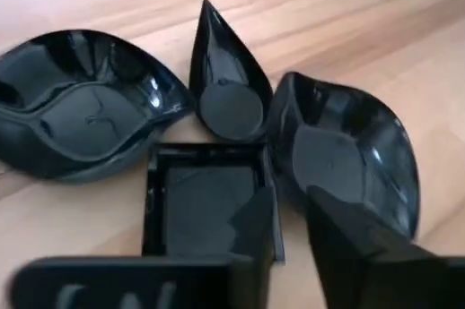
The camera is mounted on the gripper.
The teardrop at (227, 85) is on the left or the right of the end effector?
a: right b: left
b
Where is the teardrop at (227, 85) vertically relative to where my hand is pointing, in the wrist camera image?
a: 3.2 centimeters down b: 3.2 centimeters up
b
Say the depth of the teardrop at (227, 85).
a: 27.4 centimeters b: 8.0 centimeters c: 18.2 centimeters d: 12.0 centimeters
c
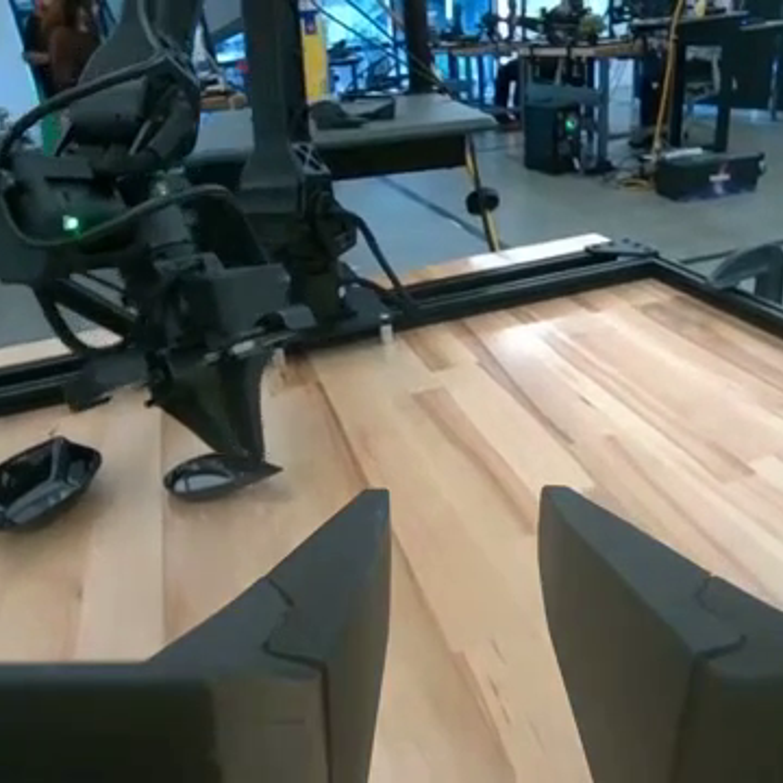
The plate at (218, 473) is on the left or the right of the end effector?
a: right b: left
b
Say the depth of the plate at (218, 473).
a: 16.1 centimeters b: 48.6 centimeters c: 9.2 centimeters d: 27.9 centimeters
b
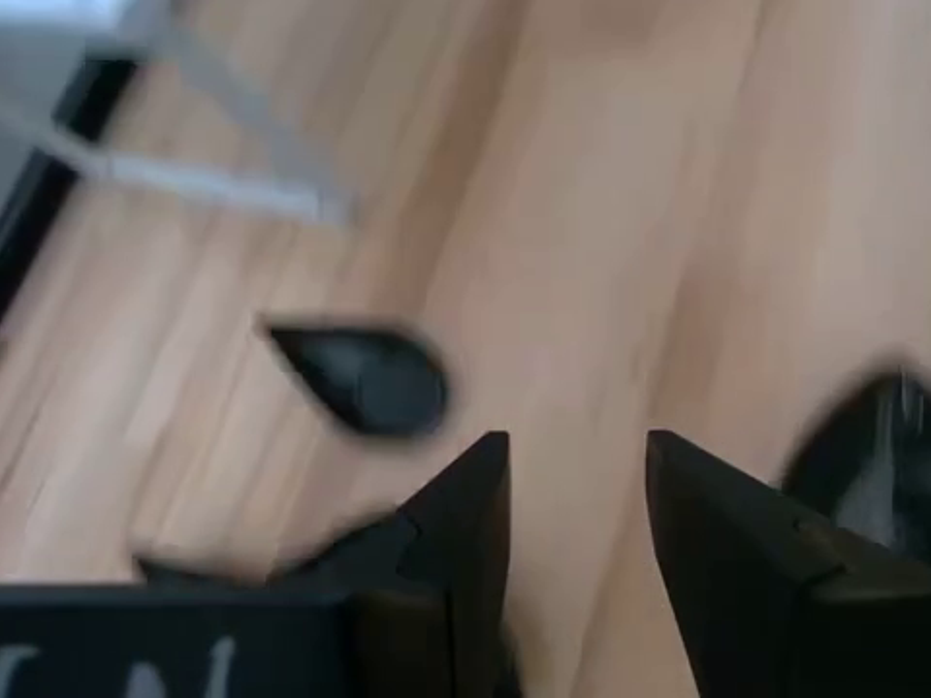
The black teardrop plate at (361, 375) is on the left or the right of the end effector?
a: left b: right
a
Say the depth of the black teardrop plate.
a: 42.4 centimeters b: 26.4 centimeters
b
